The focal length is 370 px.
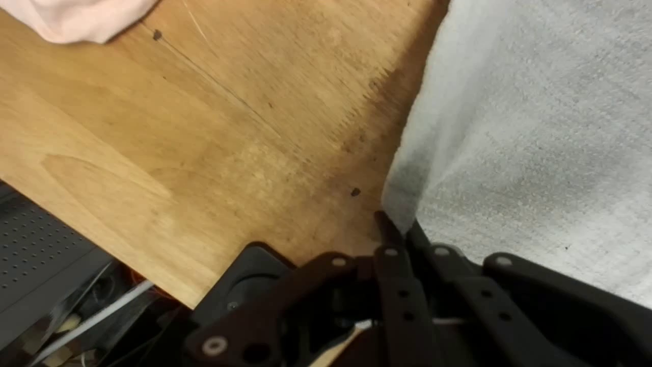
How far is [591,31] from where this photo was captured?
0.207 metres

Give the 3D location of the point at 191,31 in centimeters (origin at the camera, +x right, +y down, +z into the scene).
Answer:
(-8.1, -9.2, 22.3)

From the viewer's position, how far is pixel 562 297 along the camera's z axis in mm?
103

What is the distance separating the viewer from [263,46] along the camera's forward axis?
22.2cm

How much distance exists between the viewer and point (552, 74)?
0.214m

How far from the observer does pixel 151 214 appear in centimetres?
26.3

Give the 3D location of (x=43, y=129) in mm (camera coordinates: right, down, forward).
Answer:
(-190, -38, 250)

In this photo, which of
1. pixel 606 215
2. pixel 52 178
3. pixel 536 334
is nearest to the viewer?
pixel 536 334

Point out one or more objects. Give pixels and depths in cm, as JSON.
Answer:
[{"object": "towel", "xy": [539, 127], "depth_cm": 22.1}]

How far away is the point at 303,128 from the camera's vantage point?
0.770 feet

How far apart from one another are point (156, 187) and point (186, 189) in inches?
0.85

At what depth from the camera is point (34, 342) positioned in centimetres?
134.3

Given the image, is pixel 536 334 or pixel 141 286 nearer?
pixel 536 334

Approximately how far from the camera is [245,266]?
0.259 m

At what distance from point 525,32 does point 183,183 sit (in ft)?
0.749

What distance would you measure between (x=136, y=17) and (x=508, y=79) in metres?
0.219

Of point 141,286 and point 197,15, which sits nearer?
point 197,15

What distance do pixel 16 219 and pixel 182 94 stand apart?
98.3 centimetres
